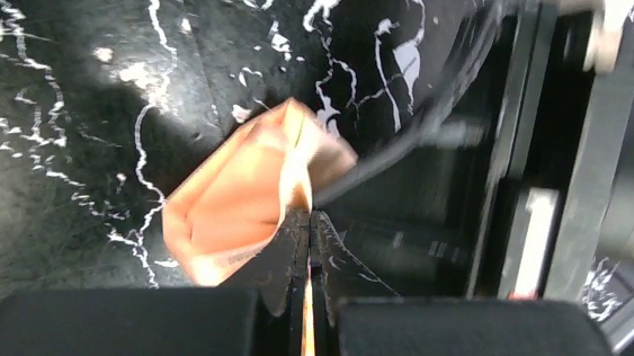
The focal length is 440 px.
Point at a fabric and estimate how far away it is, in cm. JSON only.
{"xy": [224, 213], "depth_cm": 15.2}
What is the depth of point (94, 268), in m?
0.149
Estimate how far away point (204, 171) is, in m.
0.157
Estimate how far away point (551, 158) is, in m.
0.118
